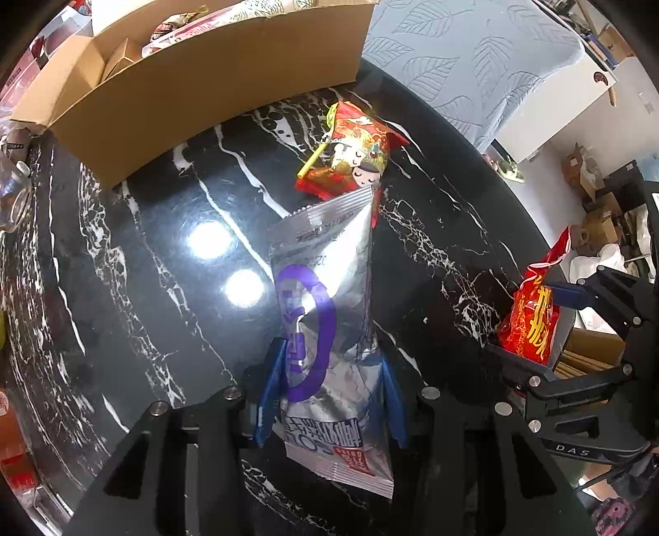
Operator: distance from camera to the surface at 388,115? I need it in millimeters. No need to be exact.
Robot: 174 millimetres, roughly.
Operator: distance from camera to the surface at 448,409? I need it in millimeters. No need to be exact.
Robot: 65 millimetres, roughly.
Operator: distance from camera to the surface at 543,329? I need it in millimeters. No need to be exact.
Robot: 103 millimetres, roughly.
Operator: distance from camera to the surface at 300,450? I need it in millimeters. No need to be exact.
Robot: 92 millimetres, roughly.
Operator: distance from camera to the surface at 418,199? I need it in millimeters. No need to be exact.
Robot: 160 millimetres, roughly.
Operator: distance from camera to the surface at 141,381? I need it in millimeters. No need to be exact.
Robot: 116 millimetres, roughly.
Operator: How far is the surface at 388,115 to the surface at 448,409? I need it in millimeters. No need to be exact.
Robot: Around 208 millimetres.
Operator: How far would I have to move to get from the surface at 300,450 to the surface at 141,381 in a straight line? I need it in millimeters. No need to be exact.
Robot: Somewhere around 108 millimetres.
